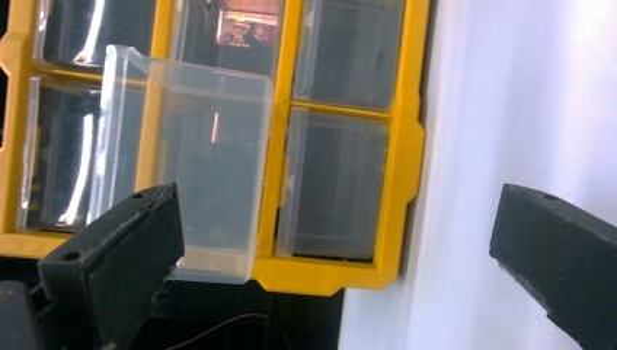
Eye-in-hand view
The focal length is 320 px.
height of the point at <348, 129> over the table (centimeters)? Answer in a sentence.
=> Measured up from the table, the point at <348, 129> is at 6cm.
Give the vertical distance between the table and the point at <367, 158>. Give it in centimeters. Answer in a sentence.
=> The point at <367, 158> is 4cm above the table.
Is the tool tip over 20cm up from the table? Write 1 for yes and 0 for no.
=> 0
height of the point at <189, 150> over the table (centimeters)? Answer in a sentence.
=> The point at <189, 150> is 16cm above the table.
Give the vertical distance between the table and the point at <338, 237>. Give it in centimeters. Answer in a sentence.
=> The point at <338, 237> is 6cm above the table.
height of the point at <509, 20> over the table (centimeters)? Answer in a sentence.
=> Measured up from the table, the point at <509, 20> is at 0cm.
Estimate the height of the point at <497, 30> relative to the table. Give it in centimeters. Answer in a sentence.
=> The point at <497, 30> is 0cm above the table.
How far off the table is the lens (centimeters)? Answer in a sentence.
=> The camera is 11cm above the table.
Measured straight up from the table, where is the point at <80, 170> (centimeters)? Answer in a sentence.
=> Relative to the table, the height of the point at <80, 170> is 26cm.
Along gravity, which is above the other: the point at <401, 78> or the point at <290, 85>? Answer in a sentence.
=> The one that's higher is the point at <290, 85>.
